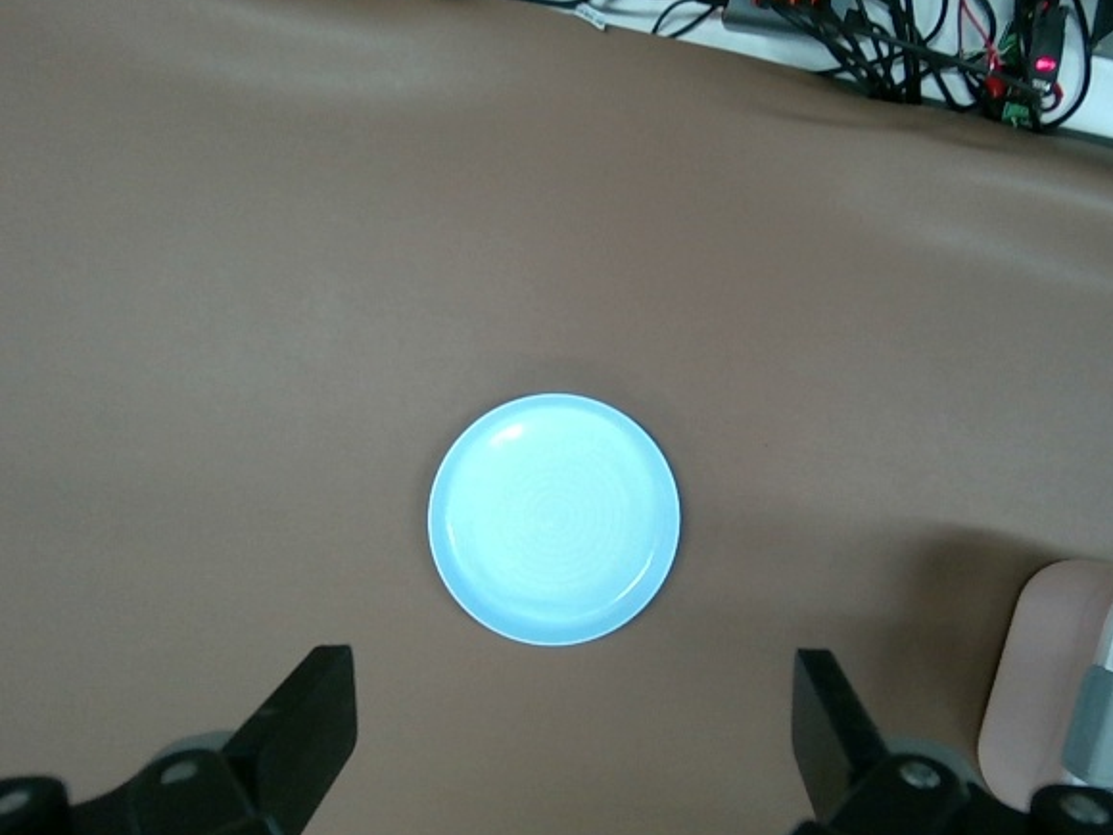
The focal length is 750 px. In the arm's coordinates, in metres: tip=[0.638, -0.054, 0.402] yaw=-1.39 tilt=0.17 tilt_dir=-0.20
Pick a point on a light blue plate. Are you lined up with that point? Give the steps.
Light blue plate: pixel (551, 521)
Where the gripper would land: (573, 531)
Error right in the image ≈ -0.016 m
Error up in the image ≈ 0.008 m
Image right, in the arm's axes = (cos(yaw), sin(yaw)) = (cos(-1.39), sin(-1.39)) = (0.180, -0.984)
Image up, in the arm's axes = (-sin(yaw), cos(yaw)) = (0.984, 0.180)
Move = error right × image right + error up × image up = -0.016 × (0.180, -0.984) + 0.008 × (0.984, 0.180) = (0.005, 0.017) m
Target = tip + move = (0.638, -0.054) + (0.005, 0.017) = (0.643, -0.037) m
Length of the move = √(0.005² + 0.017²) = 0.018 m
Lined up (within 0.02 m)? 0.018 < 0.02, so yes
